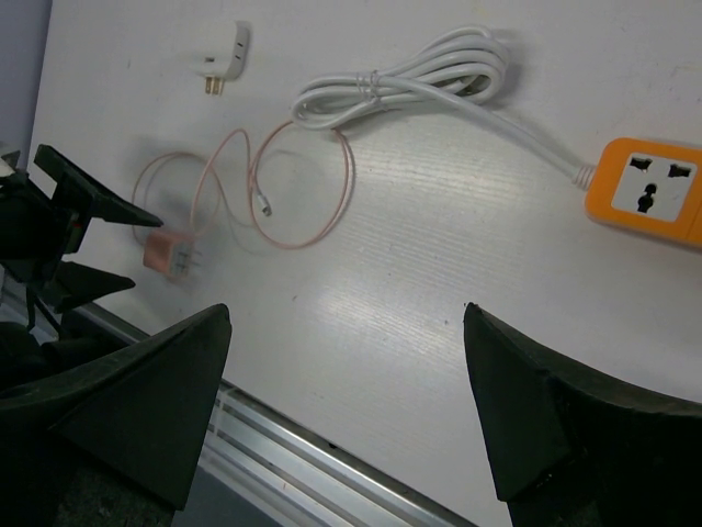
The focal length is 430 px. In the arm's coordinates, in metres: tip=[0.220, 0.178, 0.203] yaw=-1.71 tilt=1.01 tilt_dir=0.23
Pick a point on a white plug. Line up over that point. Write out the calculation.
White plug: at (217, 60)
Where the gripper would land: (490, 294)
Gap right in the picture ~ -0.267 m
Gap up in the picture ~ 0.235 m
Picture right, in the arm's axes = (cos(yaw), sin(yaw)) = (cos(-1.71), sin(-1.71)) = (-0.139, -0.990)
Picture up, in the arm's axes = (-sin(yaw), cos(yaw)) = (0.990, -0.139)
Move = gap right * picture right + gap up * picture up = -0.267 * (-0.139, -0.990) + 0.235 * (0.990, -0.139) = (0.270, 0.232) m
New position = tip + move = (0.220, 0.178) + (0.270, 0.232) = (0.490, 0.410) m
Length of the move = sqrt(0.270**2 + 0.232**2) = 0.356 m
Lined up before the move (within 0.02 m)? 0.356 >= 0.02, so no
